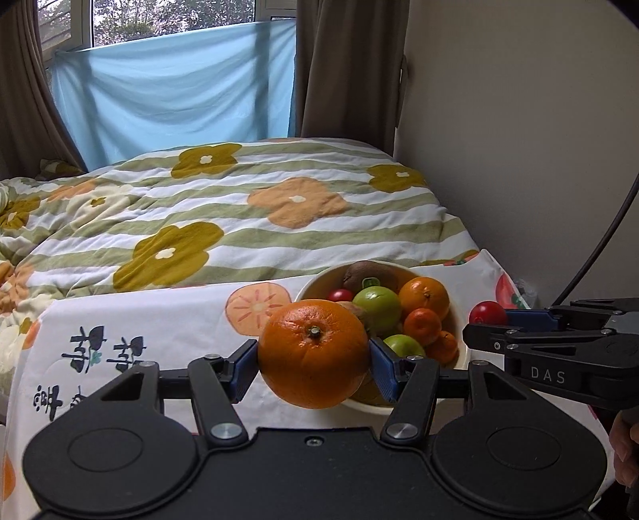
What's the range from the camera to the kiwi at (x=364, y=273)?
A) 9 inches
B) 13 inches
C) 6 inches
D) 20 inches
B) 13 inches

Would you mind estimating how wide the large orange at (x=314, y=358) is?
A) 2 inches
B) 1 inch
A) 2 inches

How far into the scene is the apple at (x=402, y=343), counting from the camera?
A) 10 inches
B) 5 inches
A) 10 inches

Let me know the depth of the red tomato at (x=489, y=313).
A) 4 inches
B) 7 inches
B) 7 inches

